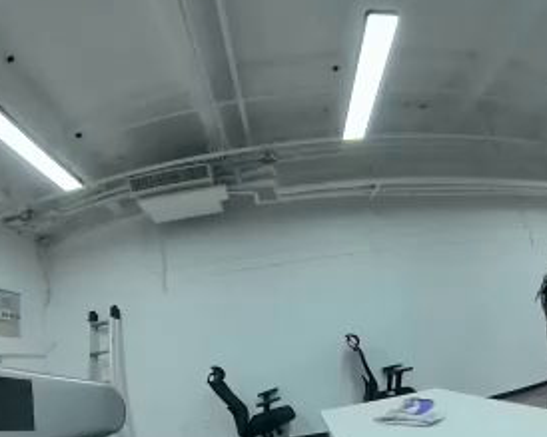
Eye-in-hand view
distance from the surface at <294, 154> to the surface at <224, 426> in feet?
Roughly 10.2 ft.

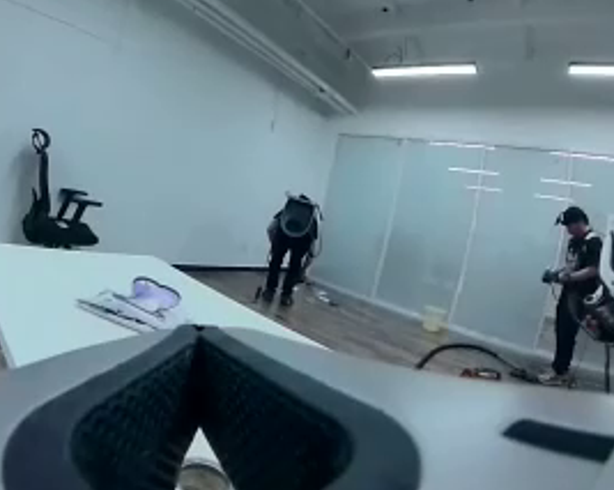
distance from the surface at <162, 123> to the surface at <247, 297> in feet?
Roughly 6.5 ft.

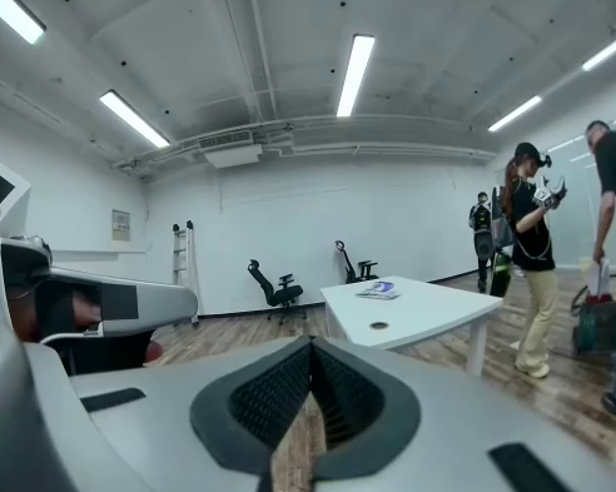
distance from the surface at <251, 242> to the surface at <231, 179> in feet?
Roughly 4.3 ft.

